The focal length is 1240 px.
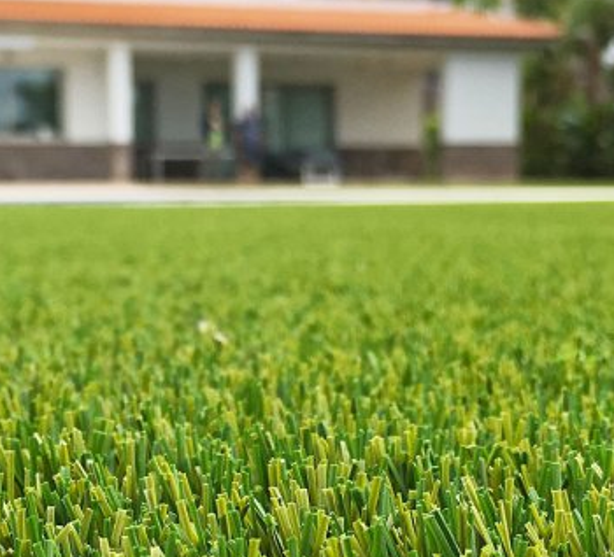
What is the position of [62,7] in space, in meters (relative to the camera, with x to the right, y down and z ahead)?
(-4.93, -5.46, 24.61)

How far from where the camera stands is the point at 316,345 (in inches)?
107

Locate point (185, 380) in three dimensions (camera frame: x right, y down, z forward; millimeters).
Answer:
(-217, 183, 2208)

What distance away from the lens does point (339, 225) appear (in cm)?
944

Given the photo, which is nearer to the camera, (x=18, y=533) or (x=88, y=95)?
(x=18, y=533)

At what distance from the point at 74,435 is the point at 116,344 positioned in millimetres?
1100

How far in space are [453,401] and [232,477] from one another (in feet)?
2.03

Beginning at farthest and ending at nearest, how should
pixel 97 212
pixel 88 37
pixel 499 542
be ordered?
pixel 88 37 → pixel 97 212 → pixel 499 542

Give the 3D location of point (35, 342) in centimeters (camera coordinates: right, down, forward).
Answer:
(-63, 15, 285)

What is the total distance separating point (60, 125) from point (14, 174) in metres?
1.52

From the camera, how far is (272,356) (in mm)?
2532

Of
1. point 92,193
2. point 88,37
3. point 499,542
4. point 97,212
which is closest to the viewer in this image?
point 499,542

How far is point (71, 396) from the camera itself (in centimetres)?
205

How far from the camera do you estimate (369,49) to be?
26.2m

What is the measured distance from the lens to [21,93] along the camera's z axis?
25100 mm

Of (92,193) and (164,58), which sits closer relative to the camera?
(92,193)

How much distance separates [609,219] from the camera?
9926mm

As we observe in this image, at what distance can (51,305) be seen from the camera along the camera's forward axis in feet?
12.0

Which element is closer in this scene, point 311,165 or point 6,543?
point 6,543

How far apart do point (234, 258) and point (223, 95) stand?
22.9m

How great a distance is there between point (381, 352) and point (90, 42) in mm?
22354

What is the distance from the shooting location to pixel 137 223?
9930 millimetres

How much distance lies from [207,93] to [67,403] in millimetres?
26606
